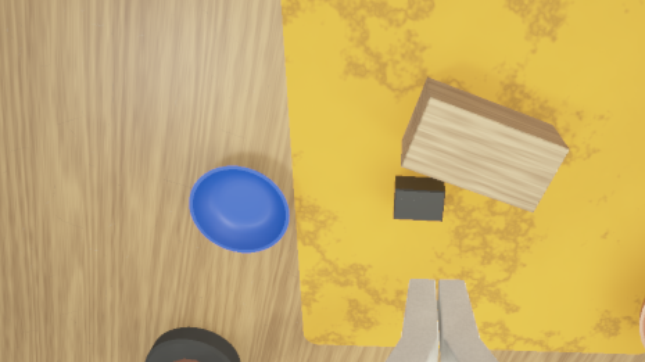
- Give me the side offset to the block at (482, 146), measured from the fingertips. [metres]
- 0.043 metres to the right
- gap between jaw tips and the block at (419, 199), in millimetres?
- 269 millimetres
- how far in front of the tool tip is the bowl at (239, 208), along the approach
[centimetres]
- 27.1 centimetres
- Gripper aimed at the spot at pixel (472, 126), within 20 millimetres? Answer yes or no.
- no
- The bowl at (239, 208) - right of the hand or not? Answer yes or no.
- no
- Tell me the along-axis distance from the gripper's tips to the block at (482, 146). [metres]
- 0.225 metres
